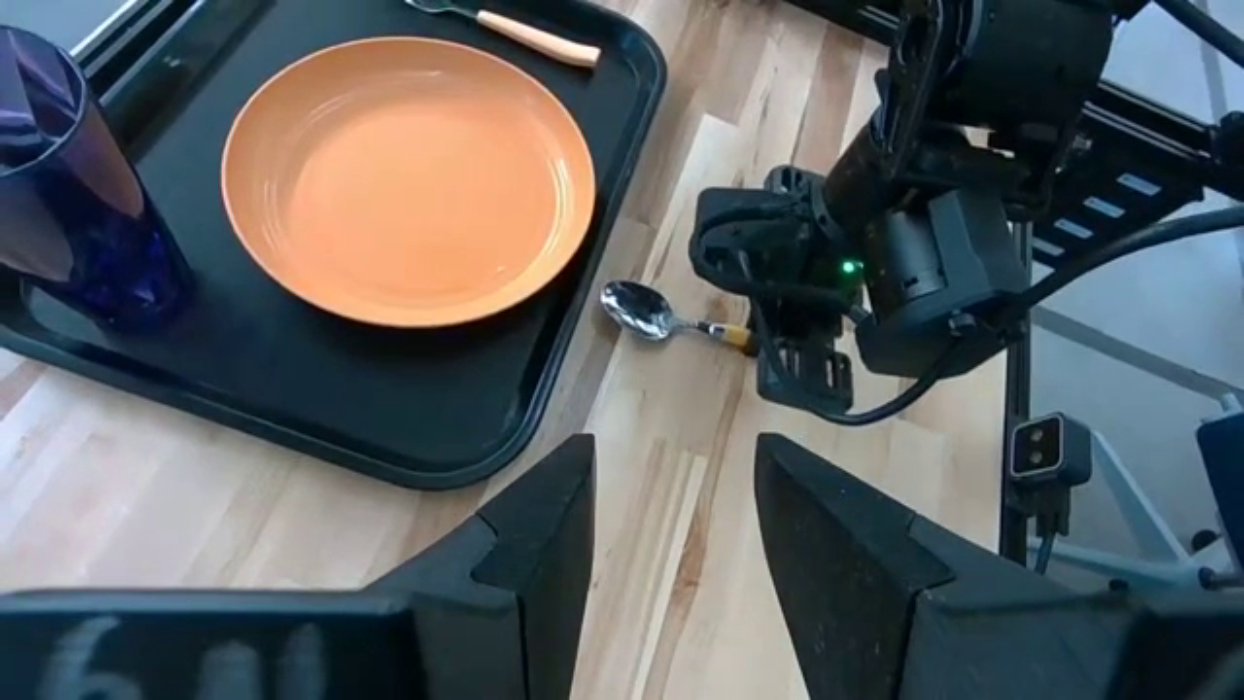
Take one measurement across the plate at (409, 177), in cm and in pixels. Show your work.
True size ~ 25.2 cm
Edges: (222, 181), (593, 181)
Size in pixels = 593 - 222 = 371 px
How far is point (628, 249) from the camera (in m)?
0.504
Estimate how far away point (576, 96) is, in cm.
55.4
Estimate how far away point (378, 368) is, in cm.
41.8
